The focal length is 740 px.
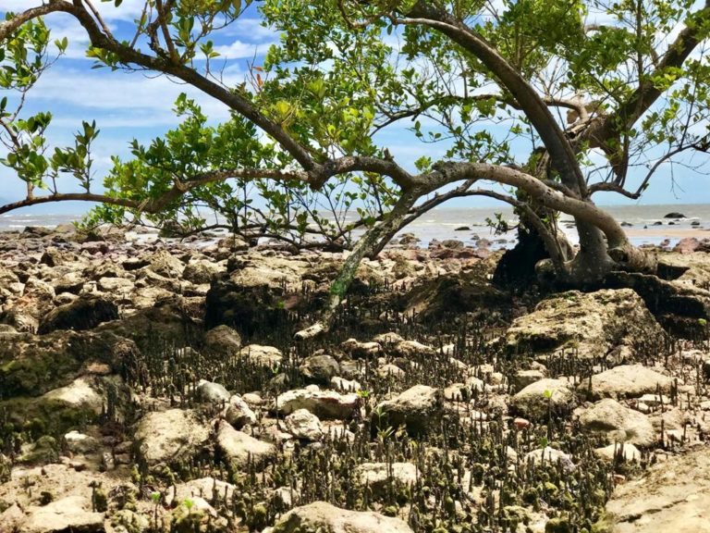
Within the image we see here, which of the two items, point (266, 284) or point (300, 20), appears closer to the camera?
point (266, 284)

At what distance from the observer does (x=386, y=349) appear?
25.5 feet

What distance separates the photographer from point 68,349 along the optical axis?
21.1ft

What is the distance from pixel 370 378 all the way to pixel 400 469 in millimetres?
2151

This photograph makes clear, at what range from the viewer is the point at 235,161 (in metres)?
9.52

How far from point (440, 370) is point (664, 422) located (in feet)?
6.81

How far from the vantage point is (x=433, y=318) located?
31.9 feet

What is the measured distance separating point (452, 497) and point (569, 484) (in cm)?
73

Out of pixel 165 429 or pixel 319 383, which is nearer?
pixel 165 429

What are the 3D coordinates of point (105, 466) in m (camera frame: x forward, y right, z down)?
(4.82, -1.63, 1.31)

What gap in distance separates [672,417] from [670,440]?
1.14ft

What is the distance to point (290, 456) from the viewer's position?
4887mm

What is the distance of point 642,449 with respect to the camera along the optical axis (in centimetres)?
518

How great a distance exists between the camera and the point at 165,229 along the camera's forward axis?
9984mm

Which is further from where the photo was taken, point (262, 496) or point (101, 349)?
point (101, 349)

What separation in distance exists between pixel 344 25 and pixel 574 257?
17.1 ft

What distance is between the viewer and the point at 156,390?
6418 mm

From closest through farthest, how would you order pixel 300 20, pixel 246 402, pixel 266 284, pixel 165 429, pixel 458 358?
pixel 165 429 → pixel 246 402 → pixel 458 358 → pixel 266 284 → pixel 300 20

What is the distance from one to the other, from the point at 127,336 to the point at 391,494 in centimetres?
479

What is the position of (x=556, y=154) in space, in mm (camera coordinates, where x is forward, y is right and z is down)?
(11094, 3025, -1690)

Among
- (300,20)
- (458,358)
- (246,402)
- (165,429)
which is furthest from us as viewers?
(300,20)

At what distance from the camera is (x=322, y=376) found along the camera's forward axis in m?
6.62

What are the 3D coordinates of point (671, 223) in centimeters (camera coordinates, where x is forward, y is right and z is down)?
(4088, 1755, -238)
